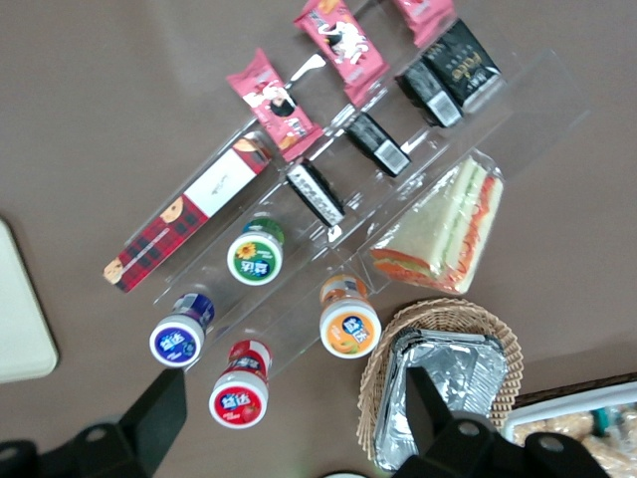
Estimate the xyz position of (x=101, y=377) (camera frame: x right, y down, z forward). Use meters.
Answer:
(-0.360, 0.225, 0.617)

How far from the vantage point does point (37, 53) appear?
48.5 centimetres

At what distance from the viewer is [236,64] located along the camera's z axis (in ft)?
1.624

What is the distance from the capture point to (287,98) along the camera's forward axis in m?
0.444

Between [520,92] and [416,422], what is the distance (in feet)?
1.731

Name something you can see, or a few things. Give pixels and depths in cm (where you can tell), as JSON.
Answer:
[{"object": "sandwich", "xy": [447, 231], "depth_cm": 32.4}, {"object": "basket", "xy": [440, 326]}]

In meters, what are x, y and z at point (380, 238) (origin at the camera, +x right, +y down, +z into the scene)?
(0.060, -0.001, 0.397)

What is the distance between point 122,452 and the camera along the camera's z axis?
0.088 metres

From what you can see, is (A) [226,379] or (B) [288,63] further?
(B) [288,63]

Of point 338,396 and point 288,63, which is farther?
point 338,396

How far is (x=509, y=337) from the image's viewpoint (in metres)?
0.548

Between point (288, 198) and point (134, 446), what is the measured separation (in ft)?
1.442

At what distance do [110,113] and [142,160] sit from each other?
0.236 feet

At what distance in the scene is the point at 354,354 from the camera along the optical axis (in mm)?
353

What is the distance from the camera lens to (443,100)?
0.378 m

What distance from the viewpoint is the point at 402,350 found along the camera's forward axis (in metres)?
0.524

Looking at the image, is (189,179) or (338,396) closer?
(189,179)

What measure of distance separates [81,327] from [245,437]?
12.80 inches
